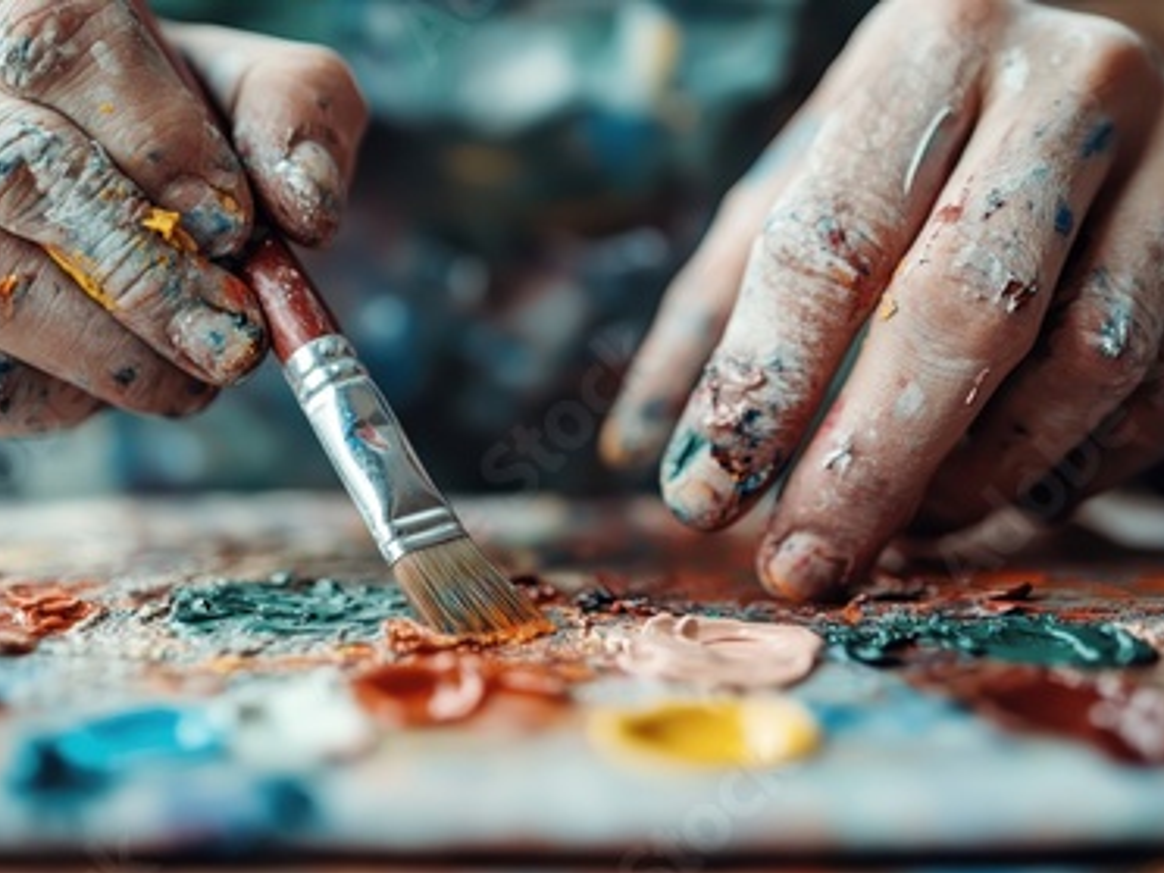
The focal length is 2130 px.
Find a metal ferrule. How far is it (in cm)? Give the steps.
Position in the image: (370, 449)
Endpoints: (308, 345), (427, 546)
Size in the image = sqrt((427 - 308)^2 + (546 - 345)^2) = 234 px
Actual size ≈ 3.7 cm
Distance from the camera = focal length * actual size / size in the image = 2130 * 3.7 / 234 = 33.7 cm
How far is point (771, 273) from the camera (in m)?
0.35
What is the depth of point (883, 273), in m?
0.36
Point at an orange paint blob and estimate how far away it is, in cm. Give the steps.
Position in the image: (452, 686)
Endpoints: (355, 693), (567, 680)
Size in the image = sqrt((567 - 355)^2 + (693 - 680)^2) = 212 px
Actual size ≈ 3.0 cm
Distance from the camera = focal length * actual size / size in the image = 2130 * 3.0 / 212 = 30.1 cm
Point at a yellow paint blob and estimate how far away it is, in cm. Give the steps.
Position in the image: (708, 733)
Endpoints: (589, 730), (818, 733)
Size in the image = sqrt((818 - 589)^2 + (733 - 730)^2) = 229 px
Actual size ≈ 3.0 cm
Distance from the camera = focal length * actual size / size in the image = 2130 * 3.0 / 229 = 27.9 cm
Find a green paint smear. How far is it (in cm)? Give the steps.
Position in the image: (993, 639)
Endpoints: (824, 633), (1153, 649)
Size in the image = sqrt((1153 - 824)^2 + (649 - 633)^2) = 329 px
Actual size ≈ 4.9 cm
Distance from the camera = focal length * actual size / size in the image = 2130 * 4.9 / 329 = 31.7 cm
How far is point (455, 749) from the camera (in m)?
0.28
